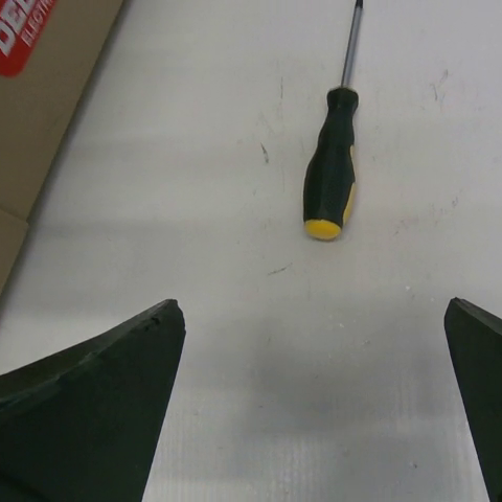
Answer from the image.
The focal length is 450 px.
### Give the pixel coordinates of a screwdriver.
[329, 167]

### Is the gripper currently to the right of the red sticker @ [17, 32], so that it must move left?
yep

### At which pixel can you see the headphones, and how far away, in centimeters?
I'd need a view that shows the headphones, and this one doesn't.

